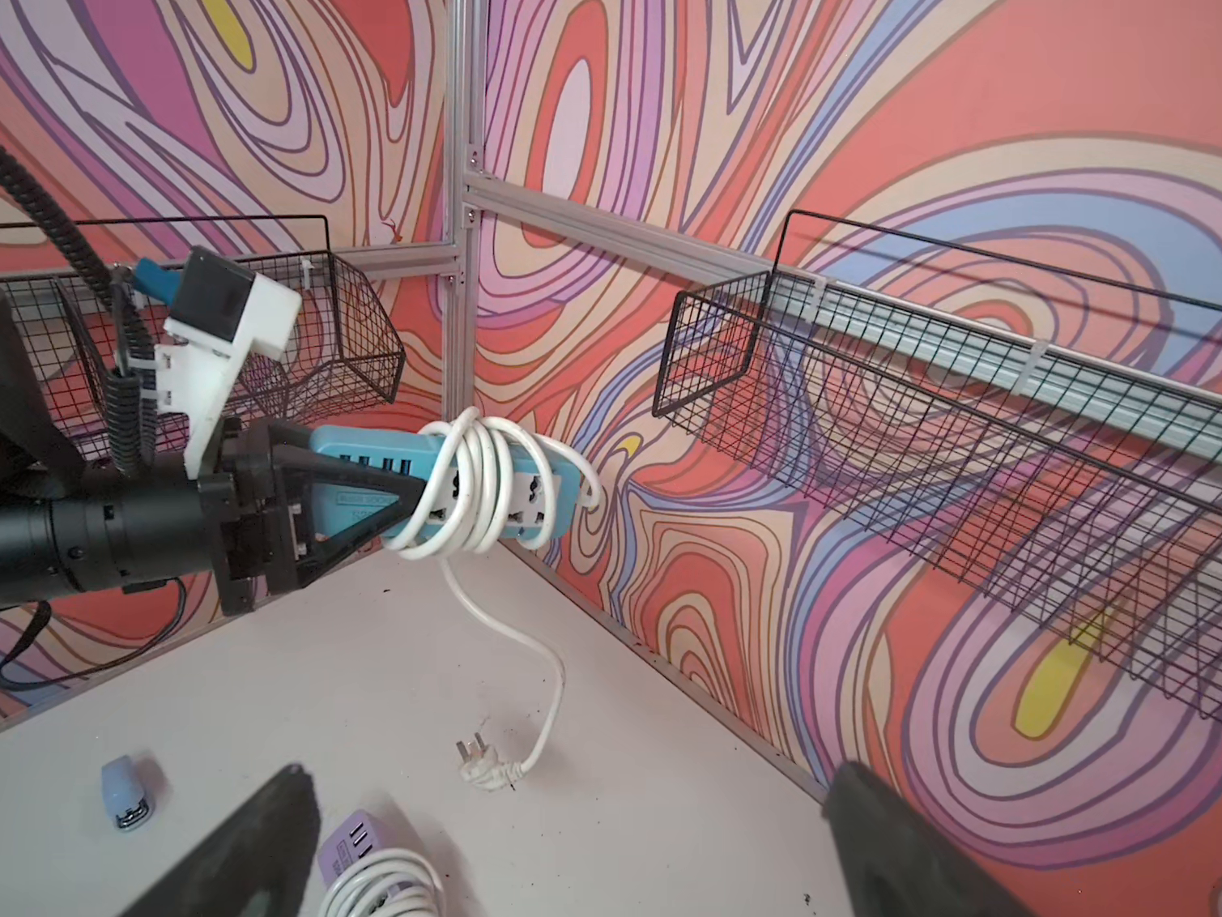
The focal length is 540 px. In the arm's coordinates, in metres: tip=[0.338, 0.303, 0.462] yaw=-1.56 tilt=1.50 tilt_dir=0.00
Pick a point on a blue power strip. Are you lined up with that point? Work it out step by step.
Blue power strip: pixel (357, 441)
Going straight down, the gripper lands: below the picture
Gap right in the picture ≈ -0.109 m
Gap up in the picture ≈ 0.204 m
Picture right, in the arm's axes = (cos(yaw), sin(yaw)) = (cos(-1.56), sin(-1.56)) = (0.011, -1.000)
Picture up, in the arm's axes = (-sin(yaw), cos(yaw)) = (1.000, 0.011)
Move = gap right × picture right + gap up × picture up = -0.109 × (0.011, -1.000) + 0.204 × (1.000, 0.011) = (0.203, 0.111) m
Goal = tip + move = (0.338, 0.303) + (0.203, 0.111) = (0.541, 0.414) m
Distance to move = √(0.203² + 0.111²) = 0.231 m
Lined up (within 0.02 m)? 0.231 ≥ 0.02, so no
